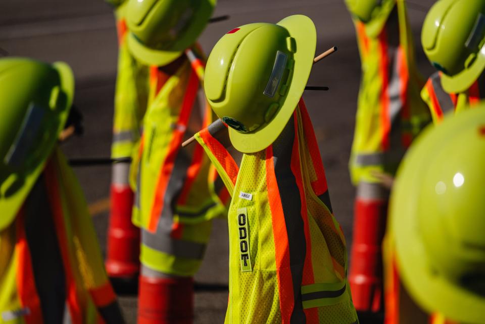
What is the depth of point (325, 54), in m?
6.875
